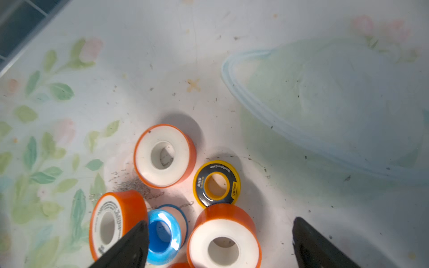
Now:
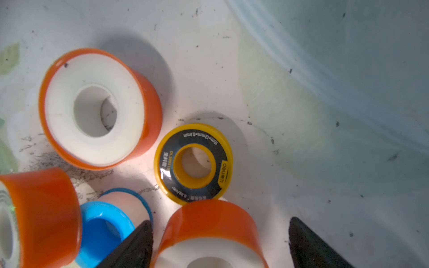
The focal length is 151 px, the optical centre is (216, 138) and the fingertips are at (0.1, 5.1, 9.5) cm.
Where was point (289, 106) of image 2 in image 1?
[273, 147]
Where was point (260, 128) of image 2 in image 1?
[256, 162]
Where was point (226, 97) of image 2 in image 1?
[234, 143]
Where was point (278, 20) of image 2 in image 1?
[261, 101]
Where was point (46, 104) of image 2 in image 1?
[137, 152]
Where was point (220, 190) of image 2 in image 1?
[233, 201]
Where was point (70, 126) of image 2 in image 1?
[147, 163]
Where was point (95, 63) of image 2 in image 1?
[165, 130]
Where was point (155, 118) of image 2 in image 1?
[193, 158]
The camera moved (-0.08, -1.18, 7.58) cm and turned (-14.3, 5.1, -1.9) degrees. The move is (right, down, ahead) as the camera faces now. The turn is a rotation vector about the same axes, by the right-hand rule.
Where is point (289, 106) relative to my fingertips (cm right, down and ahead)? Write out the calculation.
In image 1: (273, 147)
Lens distortion: small
With the camera's turn undone = (273, 147) rotated by (14.3, -5.1, 1.9) degrees = (259, 111)
Disparity in x = 259 − 289 = -30 px
Pixels from centre = 259 − 216 = 43 px
Depth = (focal length × move right − pixels from centre × move ahead) / disparity = (151 × (-0.08) − 43 × 7.58) / (-30) = (-12.08 − 325.94) / (-30) = -338.02 / (-30) = 11.3 cm
Right of the camera = (x − centre x) × depth / focal length = (289 − 216) × 11.3 / 151 = 5.5 cm
Down from the camera = (y − centre y) × depth / focal length = (106 − 138) × 11.3 / 151 = -2.4 cm
From the fingertips = (right, down, depth) − fingertips = (5.5, -2.4, 11.3) − (0.1, 5.1, 9.5) = (5.4, -7.5, 1.8) cm
Between the fingers? no
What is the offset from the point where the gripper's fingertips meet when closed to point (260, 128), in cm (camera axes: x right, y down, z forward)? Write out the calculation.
In image 1: (256, 162)
Lens distortion: small, but non-square pixels can throw off triangulation
Estimated depth ≈ 11.7 cm
Right of the camera = (x − centre x) × depth / focal length = (260 − 216) × 11.7 / 151 = 3.4 cm
Down from the camera = (y − centre y) × depth / focal length = (128 − 138) × 11.7 / 151 = -0.8 cm
From the fingertips = (right, down, depth) − fingertips = (3.4, -0.8, 11.7) − (0.1, 5.1, 9.5) = (3.3, -5.9, 2.2) cm
Between the fingers? no
